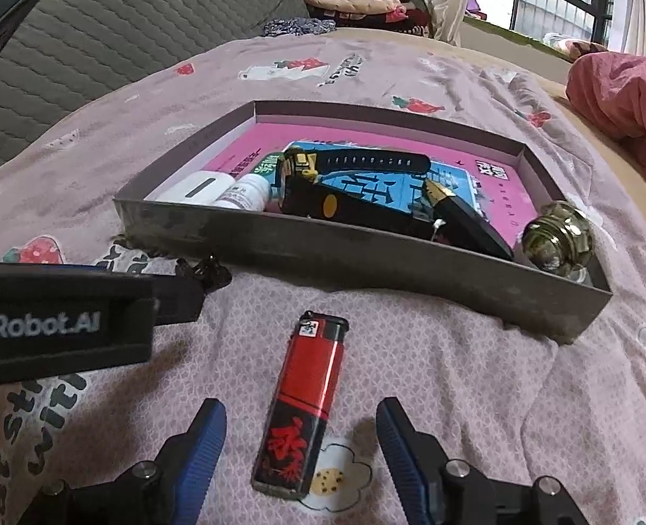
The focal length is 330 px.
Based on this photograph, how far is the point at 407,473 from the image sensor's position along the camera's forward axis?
0.07 meters

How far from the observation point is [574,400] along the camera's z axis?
0.366ft

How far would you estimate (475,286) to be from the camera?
148 millimetres

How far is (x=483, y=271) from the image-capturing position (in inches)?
5.54

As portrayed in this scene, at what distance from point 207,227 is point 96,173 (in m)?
0.21

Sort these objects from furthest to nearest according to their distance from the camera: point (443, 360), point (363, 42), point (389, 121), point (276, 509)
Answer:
point (363, 42), point (389, 121), point (443, 360), point (276, 509)

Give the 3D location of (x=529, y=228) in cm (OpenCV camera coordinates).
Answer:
(11.4, -2.3, 15.6)

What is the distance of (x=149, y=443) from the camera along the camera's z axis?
10.7 cm

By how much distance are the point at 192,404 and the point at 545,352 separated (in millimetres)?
174

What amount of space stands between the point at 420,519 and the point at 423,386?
7.4 cm

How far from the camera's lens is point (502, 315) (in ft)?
0.51

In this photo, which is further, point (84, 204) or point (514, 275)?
point (84, 204)

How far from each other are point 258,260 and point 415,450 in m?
0.13

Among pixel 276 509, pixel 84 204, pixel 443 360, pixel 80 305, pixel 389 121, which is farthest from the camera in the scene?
pixel 389 121

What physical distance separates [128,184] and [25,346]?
0.19 meters

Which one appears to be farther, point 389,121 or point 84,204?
point 389,121

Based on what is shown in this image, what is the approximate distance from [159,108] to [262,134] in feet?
0.69

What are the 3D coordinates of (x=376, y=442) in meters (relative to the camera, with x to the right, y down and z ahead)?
(0.022, 0.070, 0.115)

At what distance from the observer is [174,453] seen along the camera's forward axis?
0.07m

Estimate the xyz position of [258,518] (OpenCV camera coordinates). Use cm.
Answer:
(-2.3, 9.3, 9.2)

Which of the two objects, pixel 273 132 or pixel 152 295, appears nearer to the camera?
pixel 152 295

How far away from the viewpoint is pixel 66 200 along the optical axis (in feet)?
0.79

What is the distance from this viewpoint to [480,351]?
5.44 inches
